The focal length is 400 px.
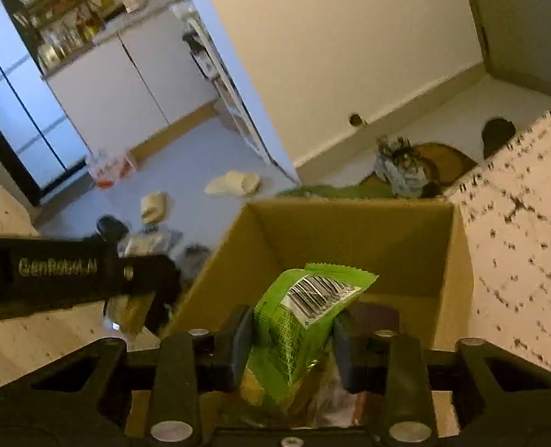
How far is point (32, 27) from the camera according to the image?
6.880 ft

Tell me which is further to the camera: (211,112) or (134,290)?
(211,112)

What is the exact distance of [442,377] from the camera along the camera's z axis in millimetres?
83

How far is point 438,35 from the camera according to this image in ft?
4.21

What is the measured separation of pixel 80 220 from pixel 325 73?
1.56m

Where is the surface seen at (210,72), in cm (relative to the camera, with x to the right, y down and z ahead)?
(-24.2, -55.0, 140.3)

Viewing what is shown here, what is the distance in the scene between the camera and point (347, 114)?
4.299 feet

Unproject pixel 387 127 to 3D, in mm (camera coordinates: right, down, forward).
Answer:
(387, -334, 1347)

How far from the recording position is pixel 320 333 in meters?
0.12

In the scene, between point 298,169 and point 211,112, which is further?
point 211,112

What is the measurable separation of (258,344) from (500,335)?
0.20 m

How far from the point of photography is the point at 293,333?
11.9cm

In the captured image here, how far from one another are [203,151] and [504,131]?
137.4cm

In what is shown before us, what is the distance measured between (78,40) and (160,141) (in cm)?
88.6

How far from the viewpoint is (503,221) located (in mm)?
303

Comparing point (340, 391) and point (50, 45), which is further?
point (50, 45)

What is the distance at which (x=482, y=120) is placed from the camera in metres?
1.21

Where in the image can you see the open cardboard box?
(390, 234)
